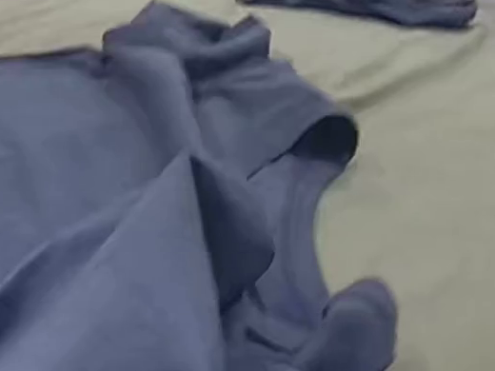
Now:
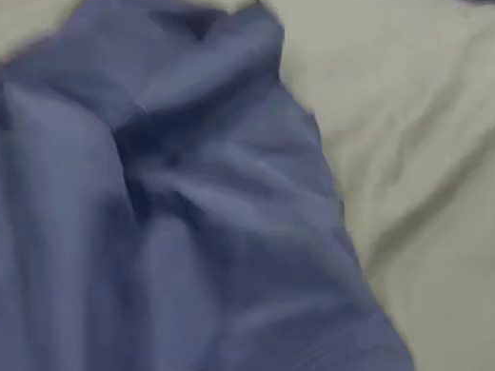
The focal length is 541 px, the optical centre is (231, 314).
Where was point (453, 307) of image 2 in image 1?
[378, 131]
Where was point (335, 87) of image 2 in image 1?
[303, 61]
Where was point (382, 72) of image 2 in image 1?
[334, 56]
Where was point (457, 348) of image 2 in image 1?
[381, 143]
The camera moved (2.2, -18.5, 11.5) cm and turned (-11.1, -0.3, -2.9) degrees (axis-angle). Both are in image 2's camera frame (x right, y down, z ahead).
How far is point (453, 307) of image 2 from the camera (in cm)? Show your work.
Same point in image 1: (378, 131)
Lens distortion: too large to triangulate
Estimated depth ≈ 20.8 cm
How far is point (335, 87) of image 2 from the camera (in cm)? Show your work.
Same point in image 1: (303, 61)
Lens distortion: too large to triangulate
Estimated depth ≈ 30.2 cm
